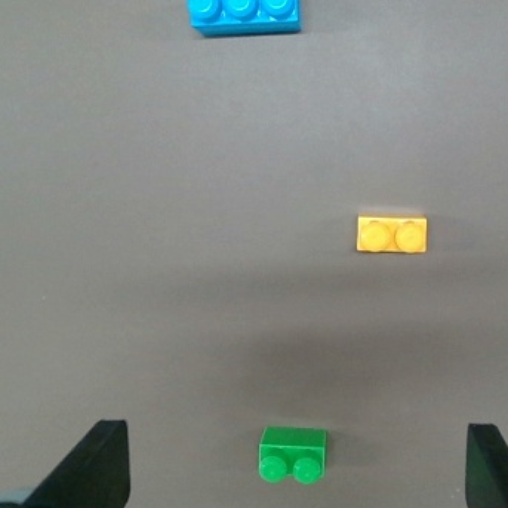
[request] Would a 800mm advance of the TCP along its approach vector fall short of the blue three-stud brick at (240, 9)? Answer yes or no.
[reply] No.
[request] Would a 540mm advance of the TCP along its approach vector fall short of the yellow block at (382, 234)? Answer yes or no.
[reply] No.
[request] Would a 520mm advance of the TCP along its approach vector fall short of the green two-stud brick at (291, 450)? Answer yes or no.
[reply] No.
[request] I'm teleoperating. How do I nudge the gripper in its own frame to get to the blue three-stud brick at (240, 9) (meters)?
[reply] Go 0.072m to the left, 0.212m up and 0.342m forward.
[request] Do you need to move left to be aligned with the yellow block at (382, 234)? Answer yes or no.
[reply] No.
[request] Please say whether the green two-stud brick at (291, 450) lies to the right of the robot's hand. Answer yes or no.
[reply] No.
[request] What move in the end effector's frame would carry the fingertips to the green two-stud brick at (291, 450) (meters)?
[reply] In the end effector's frame, the offset from the fingertips to the green two-stud brick at (291, 450) is 0.034m to the left, 0.193m down and 0.369m forward.
